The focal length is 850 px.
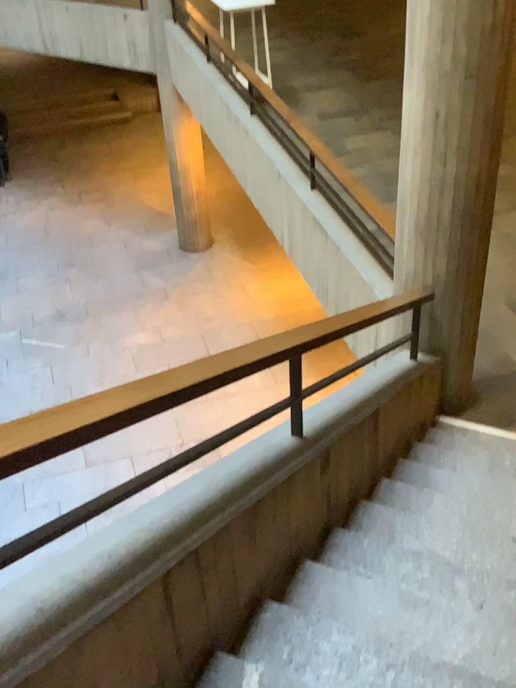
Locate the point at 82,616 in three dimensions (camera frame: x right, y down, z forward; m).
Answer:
(-0.36, 0.57, 1.77)

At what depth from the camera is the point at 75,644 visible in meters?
1.72

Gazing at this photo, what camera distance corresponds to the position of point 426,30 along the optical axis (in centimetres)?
409

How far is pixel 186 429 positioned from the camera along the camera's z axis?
7.37 ft

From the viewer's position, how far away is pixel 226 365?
2.37 m

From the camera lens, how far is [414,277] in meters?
4.75

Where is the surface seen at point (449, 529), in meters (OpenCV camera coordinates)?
(0.81, 0.78, 3.54)

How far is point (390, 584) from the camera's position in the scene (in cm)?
296

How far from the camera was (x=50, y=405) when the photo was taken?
170cm

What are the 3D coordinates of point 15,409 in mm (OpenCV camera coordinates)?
(-484, 130, 1698)

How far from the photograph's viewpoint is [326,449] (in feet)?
10.5

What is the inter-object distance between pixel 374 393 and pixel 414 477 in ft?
1.82

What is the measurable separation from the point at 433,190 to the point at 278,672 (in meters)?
2.93

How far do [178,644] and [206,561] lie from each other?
23cm

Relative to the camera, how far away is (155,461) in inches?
83.6
